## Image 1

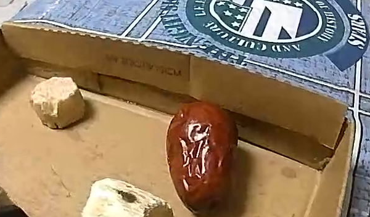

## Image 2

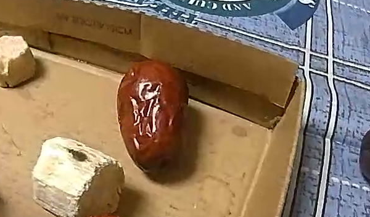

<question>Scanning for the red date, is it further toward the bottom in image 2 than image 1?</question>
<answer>No</answer>
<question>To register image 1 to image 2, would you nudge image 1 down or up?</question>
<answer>Up</answer>
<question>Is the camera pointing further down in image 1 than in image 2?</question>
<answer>No</answer>
